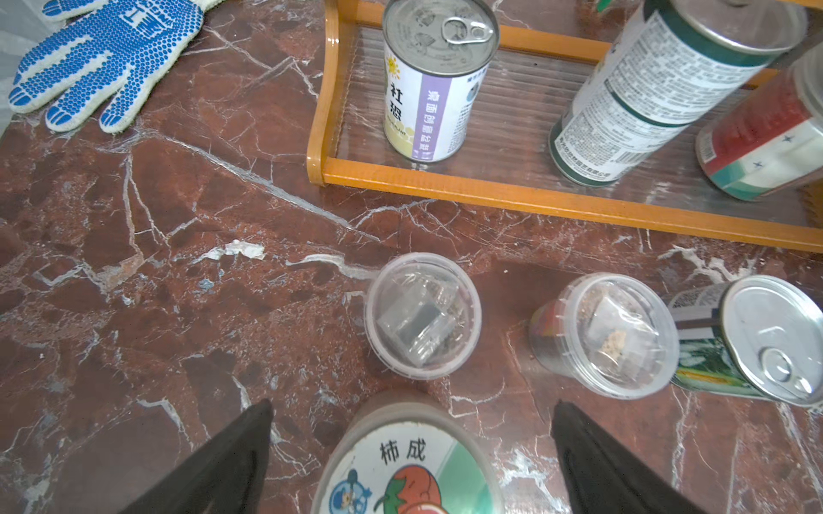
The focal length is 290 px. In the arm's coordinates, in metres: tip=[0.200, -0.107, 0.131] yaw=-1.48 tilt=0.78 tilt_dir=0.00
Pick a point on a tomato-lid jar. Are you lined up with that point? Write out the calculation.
Tomato-lid jar: at (409, 467)
Where the gripper would land if it went straight down: (394, 382)
Error right in the image ≈ 0.004 m
Error up in the image ≈ -0.025 m
Image right, in the arm's axes = (cos(yaw), sin(yaw)) = (cos(-1.48), sin(-1.48)) = (0.091, -0.996)
Image up, in the arm's axes = (-sin(yaw), cos(yaw)) = (0.996, 0.091)
Move = error right × image right + error up × image up = 0.004 × (0.091, -0.996) + (-0.025) × (0.996, 0.091) = (-0.025, -0.006) m
Target = tip + move = (0.200, -0.107) + (-0.025, -0.006) = (0.175, -0.113) m
Distance to move = √((-0.025)² + (-0.006)²) = 0.026 m
Lined up (within 0.02 m)? 0.026 ≥ 0.02, so no
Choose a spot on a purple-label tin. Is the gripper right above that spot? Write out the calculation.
Purple-label tin: at (434, 85)
Where the gripper would land if it went straight down: (394, 382)
Error right in the image ≈ 0.018 m
Error up in the image ≈ 0.167 m
Image right, in the arm's axes = (cos(yaw), sin(yaw)) = (cos(-1.48), sin(-1.48)) = (0.091, -0.996)
Image up, in the arm's axes = (-sin(yaw), cos(yaw)) = (0.996, 0.091)
Move = error right × image right + error up × image up = 0.018 × (0.091, -0.996) + 0.167 × (0.996, 0.091) = (0.168, -0.003) m
Target = tip + move = (0.200, -0.107) + (0.168, -0.003) = (0.368, -0.110) m
Distance to move = √(0.168² + (-0.003)²) = 0.168 m
Lined up (within 0.02 m)? 0.168 ≥ 0.02, so no
